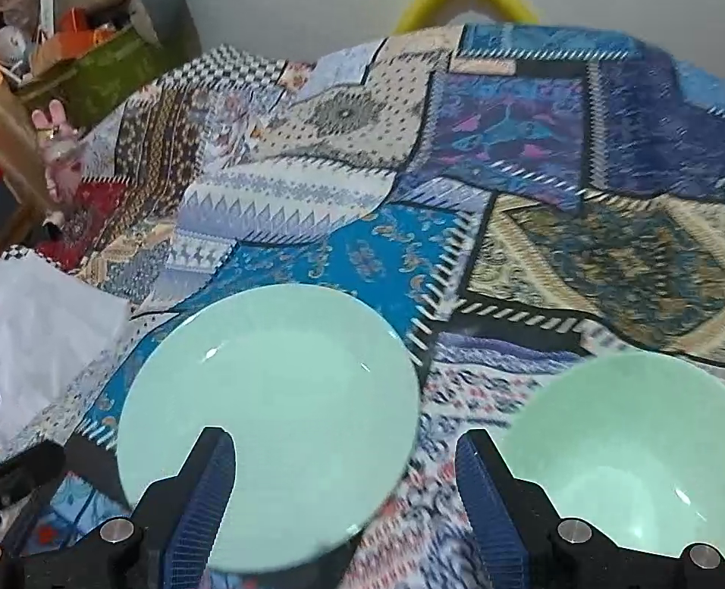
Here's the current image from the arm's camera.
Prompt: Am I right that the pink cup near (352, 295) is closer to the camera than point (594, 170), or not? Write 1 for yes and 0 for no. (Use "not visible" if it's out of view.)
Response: not visible

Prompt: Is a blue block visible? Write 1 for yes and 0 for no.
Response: 0

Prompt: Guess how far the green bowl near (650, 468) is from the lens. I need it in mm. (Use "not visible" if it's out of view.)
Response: 191 mm.

